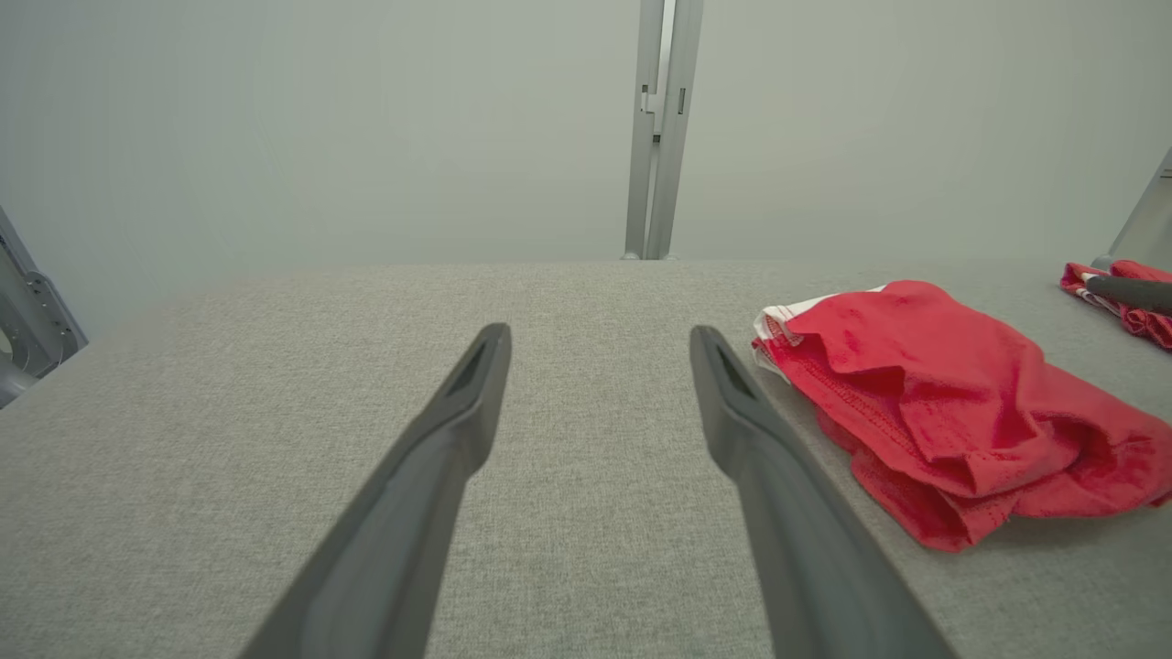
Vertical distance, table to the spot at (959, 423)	3.8 cm
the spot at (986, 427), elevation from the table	3.9 cm
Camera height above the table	18.8 cm
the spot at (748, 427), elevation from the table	12.8 cm
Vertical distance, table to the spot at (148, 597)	0.0 cm
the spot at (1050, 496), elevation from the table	2.6 cm
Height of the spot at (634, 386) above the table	0.0 cm
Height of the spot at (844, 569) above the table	12.9 cm
